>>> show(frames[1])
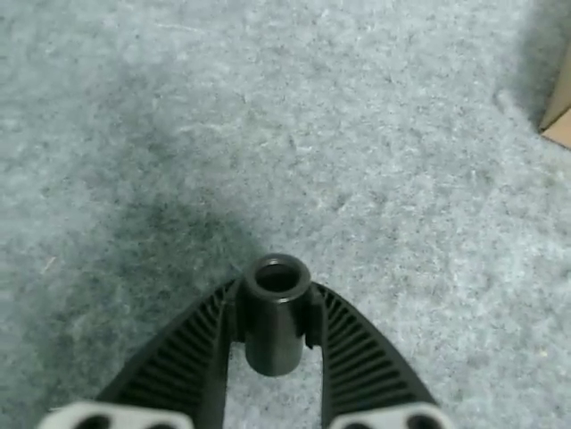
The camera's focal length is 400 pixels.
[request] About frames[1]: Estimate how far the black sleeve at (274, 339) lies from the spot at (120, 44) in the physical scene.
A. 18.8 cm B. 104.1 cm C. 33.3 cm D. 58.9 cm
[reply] A. 18.8 cm
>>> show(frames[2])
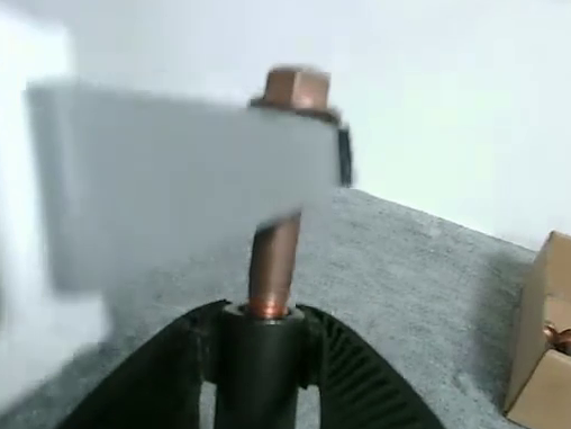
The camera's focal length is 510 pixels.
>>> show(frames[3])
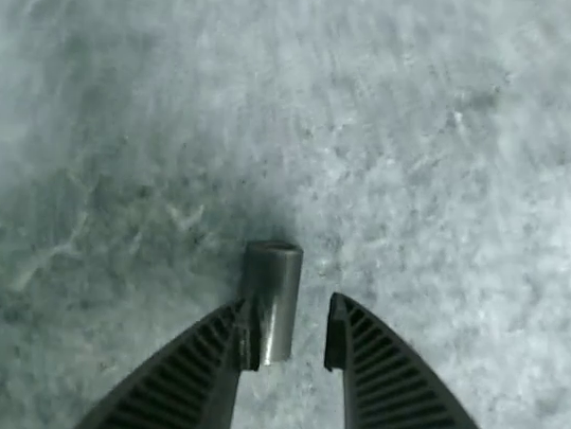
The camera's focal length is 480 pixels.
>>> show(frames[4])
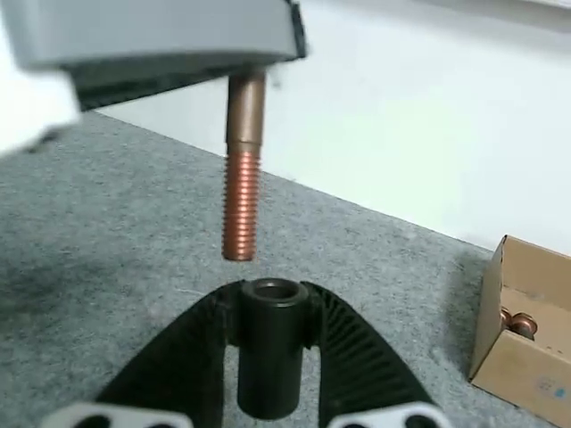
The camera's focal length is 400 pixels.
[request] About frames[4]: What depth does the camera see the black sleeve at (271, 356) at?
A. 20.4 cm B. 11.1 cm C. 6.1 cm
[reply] B. 11.1 cm
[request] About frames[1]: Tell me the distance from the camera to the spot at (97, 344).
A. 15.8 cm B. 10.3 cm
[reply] A. 15.8 cm
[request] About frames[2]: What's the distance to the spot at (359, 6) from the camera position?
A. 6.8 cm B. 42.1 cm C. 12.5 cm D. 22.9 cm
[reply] B. 42.1 cm
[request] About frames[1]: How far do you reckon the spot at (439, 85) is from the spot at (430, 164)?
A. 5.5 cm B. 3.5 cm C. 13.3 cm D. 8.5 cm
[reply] A. 5.5 cm
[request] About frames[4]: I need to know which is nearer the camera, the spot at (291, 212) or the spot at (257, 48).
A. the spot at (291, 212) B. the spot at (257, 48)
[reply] B. the spot at (257, 48)
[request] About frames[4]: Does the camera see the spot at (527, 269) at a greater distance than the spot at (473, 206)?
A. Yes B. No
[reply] B. No
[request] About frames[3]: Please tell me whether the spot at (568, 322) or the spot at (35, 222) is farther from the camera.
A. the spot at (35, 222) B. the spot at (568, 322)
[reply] A. the spot at (35, 222)
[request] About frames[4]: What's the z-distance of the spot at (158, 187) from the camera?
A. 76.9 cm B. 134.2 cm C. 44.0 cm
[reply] C. 44.0 cm
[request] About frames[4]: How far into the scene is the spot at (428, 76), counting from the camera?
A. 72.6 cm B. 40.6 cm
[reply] B. 40.6 cm
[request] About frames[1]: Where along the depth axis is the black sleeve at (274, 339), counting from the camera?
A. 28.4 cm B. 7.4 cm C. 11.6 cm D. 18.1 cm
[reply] C. 11.6 cm
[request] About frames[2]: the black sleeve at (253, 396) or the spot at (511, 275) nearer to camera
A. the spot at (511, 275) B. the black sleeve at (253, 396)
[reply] B. the black sleeve at (253, 396)
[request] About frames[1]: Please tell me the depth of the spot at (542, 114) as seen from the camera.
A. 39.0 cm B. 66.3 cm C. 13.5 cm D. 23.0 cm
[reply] D. 23.0 cm
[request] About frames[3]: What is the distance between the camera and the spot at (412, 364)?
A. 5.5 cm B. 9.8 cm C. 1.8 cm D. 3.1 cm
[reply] B. 9.8 cm
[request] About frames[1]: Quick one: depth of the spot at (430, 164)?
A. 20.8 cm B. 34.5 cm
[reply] A. 20.8 cm
